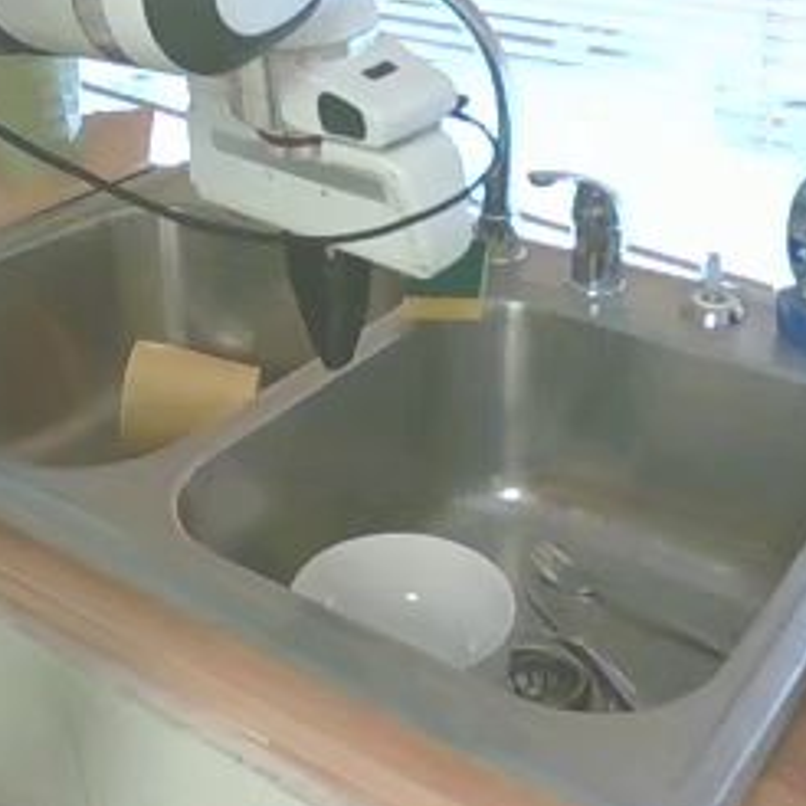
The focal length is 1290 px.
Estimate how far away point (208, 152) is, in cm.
78.3
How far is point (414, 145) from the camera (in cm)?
67.7
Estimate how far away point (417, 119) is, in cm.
66.8
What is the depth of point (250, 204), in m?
0.775
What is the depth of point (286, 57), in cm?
66.9
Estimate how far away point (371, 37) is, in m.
0.691
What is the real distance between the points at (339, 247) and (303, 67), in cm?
11.9
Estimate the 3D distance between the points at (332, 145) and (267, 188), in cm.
8.7
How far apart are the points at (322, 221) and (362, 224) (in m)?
0.033
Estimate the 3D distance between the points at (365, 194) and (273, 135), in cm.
6.1
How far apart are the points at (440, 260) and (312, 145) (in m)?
0.095
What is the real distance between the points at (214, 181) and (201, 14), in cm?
22.6
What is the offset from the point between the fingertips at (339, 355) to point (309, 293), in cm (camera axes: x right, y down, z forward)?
-1.6, -3.9, -2.6
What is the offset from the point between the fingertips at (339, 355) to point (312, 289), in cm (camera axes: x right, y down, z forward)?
-1.3, -4.1, -2.9
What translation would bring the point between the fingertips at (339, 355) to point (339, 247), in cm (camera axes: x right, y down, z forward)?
0.6, -6.6, -6.5
